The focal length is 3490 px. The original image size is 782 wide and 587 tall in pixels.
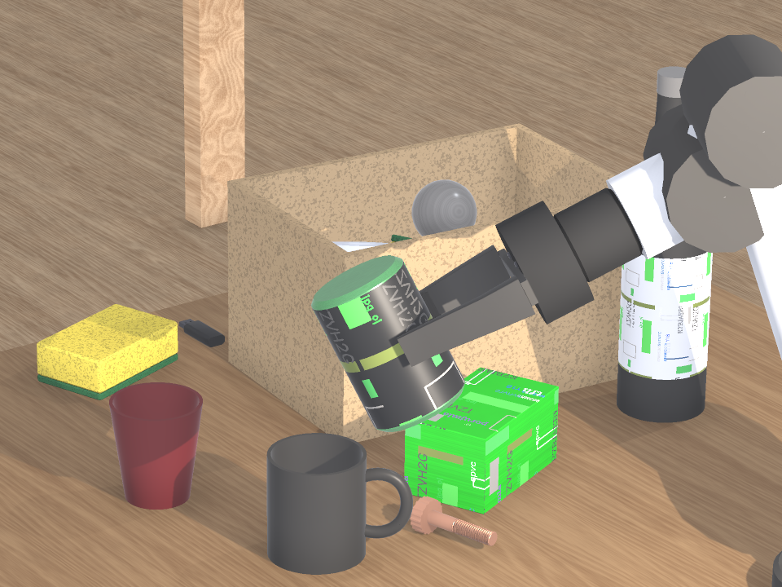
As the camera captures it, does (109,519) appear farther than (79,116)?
No

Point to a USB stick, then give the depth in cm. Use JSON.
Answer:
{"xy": [202, 333], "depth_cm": 311.0}

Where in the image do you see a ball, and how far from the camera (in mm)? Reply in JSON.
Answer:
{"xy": [443, 208], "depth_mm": 3006}

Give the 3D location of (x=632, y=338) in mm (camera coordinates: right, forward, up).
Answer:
(204, 2952, -38)

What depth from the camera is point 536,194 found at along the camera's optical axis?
3.138 meters

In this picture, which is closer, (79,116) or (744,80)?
(744,80)

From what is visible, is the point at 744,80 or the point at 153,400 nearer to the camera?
the point at 744,80

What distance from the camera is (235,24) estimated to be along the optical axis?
5.123m

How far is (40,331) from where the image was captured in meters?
4.849

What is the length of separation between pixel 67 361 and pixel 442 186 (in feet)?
1.171

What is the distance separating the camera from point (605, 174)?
3.036 meters

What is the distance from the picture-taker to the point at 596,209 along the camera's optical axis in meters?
2.513

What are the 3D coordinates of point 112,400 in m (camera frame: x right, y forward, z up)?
(-0.223, 2.795, -0.086)

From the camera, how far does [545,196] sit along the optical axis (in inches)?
123.06

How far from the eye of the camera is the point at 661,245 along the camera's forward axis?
2.519 meters

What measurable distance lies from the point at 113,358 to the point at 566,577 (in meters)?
0.504

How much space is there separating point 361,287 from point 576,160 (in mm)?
620

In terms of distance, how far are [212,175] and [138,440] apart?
2433 mm

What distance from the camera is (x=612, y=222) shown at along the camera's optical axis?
98.72 inches
